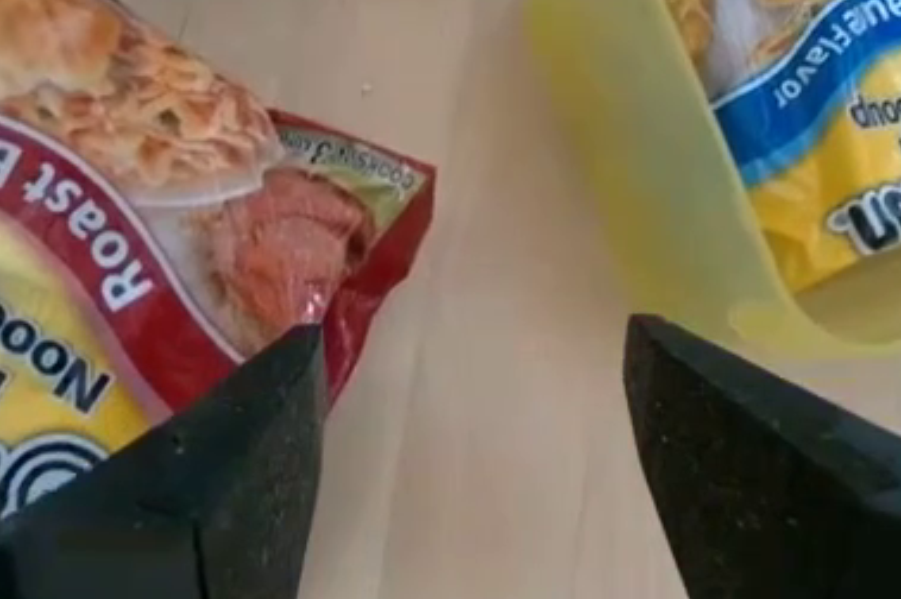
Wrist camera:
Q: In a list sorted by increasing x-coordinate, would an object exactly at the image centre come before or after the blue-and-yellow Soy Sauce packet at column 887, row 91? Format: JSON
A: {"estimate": "before"}
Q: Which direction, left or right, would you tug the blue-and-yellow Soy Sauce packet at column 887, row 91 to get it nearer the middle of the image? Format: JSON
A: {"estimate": "left"}
